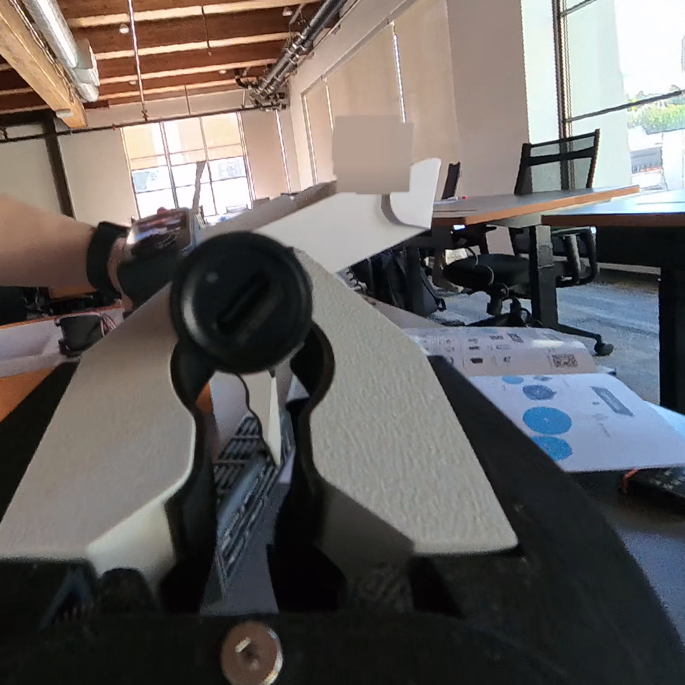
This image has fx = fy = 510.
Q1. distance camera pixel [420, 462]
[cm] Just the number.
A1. 7.9

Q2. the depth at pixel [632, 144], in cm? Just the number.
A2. 390.0

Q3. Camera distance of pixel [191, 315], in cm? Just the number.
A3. 8.7

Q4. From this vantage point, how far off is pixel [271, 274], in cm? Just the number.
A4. 8.8

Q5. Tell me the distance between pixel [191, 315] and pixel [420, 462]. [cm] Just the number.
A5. 4.4

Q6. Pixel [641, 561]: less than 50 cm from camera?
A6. Yes.

